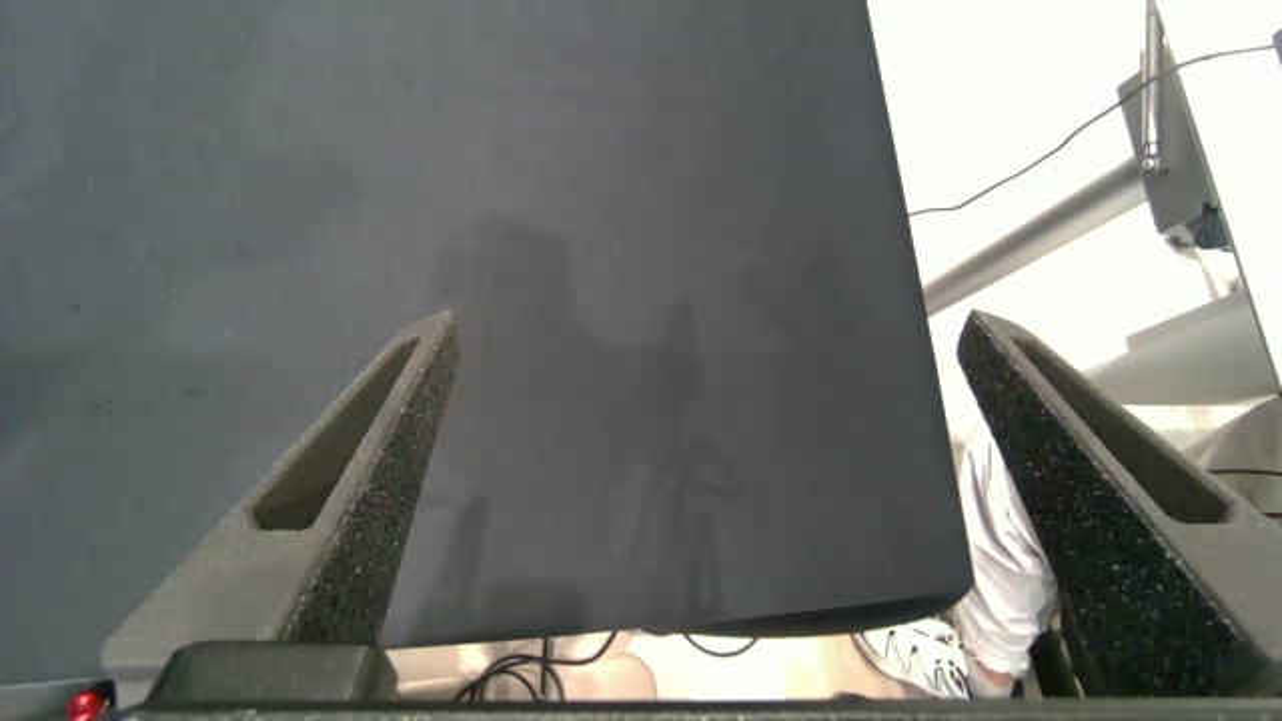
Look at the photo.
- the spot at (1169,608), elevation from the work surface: 9 in
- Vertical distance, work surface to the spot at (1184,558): 10 in
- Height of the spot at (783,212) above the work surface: 0 in
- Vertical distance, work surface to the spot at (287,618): 9 in
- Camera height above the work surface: 12 in
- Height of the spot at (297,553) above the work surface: 9 in
